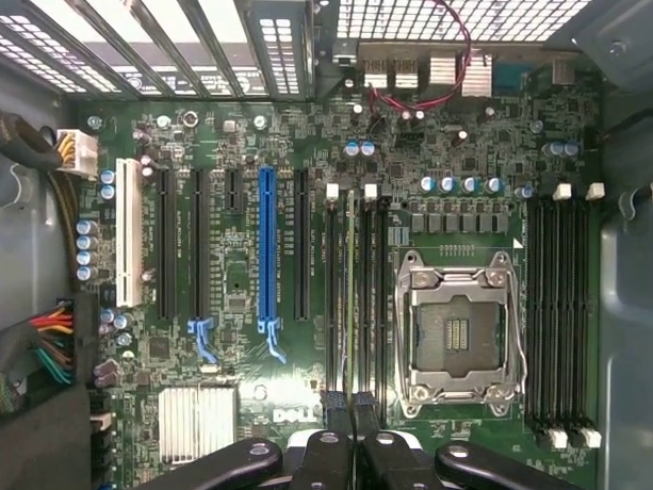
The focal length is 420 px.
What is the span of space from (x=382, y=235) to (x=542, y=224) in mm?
101

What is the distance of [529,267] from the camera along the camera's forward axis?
0.257 metres

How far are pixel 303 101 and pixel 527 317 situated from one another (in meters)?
0.195

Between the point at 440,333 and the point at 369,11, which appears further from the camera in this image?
the point at 440,333

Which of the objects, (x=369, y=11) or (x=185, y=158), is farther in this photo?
(x=185, y=158)

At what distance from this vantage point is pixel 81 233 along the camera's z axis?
0.250 meters

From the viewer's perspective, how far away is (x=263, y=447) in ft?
0.297

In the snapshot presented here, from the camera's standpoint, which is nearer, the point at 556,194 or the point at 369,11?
the point at 369,11

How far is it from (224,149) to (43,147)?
3.73 inches

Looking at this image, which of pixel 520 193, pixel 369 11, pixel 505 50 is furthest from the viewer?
pixel 520 193

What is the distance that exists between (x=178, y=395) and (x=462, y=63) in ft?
0.833

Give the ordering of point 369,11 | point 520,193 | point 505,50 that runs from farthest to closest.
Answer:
point 520,193 > point 505,50 > point 369,11

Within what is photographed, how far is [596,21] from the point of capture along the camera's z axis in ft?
0.648

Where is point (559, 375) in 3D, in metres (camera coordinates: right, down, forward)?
(0.147, 0.082, 0.260)

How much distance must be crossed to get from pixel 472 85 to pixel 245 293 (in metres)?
0.179

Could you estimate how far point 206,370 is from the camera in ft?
0.848

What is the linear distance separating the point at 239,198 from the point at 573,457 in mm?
268

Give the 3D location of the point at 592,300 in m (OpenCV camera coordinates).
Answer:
(0.169, 0.035, 0.262)

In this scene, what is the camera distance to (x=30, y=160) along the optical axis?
0.659 feet

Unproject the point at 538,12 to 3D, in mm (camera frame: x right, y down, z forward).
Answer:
(99, -109, 195)

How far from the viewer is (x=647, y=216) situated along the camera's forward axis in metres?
0.232

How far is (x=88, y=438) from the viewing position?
0.760 ft

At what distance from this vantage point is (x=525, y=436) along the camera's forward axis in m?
0.263
